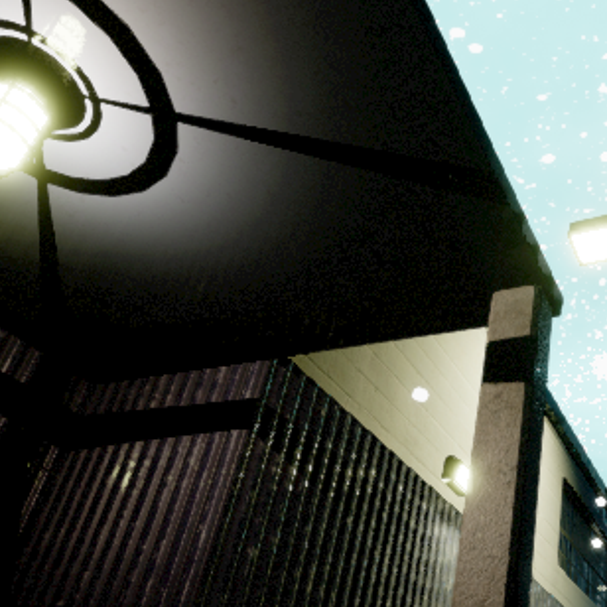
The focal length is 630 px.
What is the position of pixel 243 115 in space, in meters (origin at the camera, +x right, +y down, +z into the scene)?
(-0.23, -0.75, 2.76)

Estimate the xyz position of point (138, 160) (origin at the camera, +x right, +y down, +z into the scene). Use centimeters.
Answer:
(-75, -64, 314)

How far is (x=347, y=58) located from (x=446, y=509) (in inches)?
197

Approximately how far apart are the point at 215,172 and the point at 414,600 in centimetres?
430

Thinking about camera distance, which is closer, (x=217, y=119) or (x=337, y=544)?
(x=217, y=119)

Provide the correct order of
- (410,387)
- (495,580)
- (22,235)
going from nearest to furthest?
1. (495,580)
2. (22,235)
3. (410,387)

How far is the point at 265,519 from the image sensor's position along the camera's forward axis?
13.4 feet

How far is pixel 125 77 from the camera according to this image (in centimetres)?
277

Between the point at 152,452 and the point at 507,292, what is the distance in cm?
279

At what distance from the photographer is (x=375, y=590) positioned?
195 inches

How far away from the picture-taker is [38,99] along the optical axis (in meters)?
2.83

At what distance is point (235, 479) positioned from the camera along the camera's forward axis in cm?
393

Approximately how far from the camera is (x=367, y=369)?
541cm

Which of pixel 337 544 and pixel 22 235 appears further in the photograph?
pixel 337 544

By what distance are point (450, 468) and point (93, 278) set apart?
3967mm

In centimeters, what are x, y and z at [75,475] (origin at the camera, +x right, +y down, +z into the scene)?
(-177, 138, 495)

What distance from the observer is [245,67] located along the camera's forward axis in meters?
2.57

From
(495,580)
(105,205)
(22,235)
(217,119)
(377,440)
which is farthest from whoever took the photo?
(377,440)

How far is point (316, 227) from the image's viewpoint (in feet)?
10.5

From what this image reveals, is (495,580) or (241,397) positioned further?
(241,397)

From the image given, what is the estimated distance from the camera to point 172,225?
137 inches

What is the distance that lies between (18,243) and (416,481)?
388 centimetres

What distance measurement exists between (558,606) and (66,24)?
9458 millimetres
